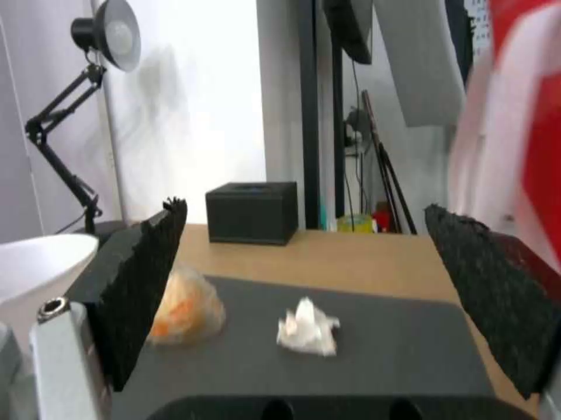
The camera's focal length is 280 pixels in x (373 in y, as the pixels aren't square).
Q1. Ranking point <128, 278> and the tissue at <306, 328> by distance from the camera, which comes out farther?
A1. tissue at <306, 328>

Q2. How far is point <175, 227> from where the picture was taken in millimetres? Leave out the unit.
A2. 112

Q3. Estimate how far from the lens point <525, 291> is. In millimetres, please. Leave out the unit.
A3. 75

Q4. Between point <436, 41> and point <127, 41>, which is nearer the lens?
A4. point <127, 41>

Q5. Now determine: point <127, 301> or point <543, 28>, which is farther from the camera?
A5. point <543, 28>

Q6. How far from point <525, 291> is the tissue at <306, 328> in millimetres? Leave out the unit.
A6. 278

